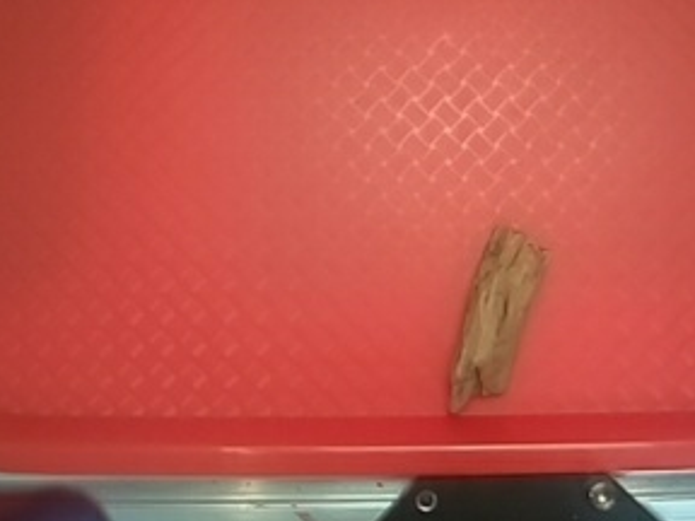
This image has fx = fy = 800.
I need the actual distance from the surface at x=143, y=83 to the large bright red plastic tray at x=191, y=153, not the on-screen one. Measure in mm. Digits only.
33
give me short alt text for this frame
A rough, brown, wood-like piece lying on a textured red surface near its raised edge.
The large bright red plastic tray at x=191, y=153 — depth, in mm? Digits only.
300
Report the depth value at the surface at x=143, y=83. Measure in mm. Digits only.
304
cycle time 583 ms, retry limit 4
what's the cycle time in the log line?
The cycle time is 583 ms.
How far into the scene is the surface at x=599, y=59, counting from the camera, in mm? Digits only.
285
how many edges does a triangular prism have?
9 edges
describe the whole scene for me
A red plastic surface with a woven-look texture fills most of the view, with a glossy patch of reflected light near the top. A jagged brown piece that looks like wood or bark lies on it at the lower right. Below the red rim there's a silvery metal strip and a black part with two screw-like fittings.
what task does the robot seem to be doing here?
It looks like it's picking up or placing a rough brown piece that resembles wood or bark, though no grasp is visible.
